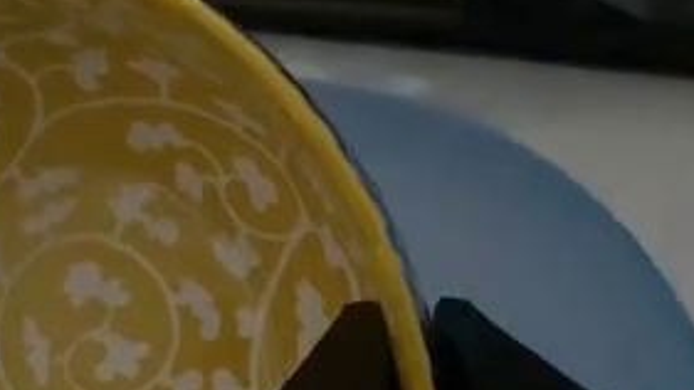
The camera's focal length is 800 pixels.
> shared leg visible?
Nope
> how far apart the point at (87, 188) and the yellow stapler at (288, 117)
No yellow stapler in this image
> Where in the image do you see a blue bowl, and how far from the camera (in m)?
(569, 282), 0.218 meters
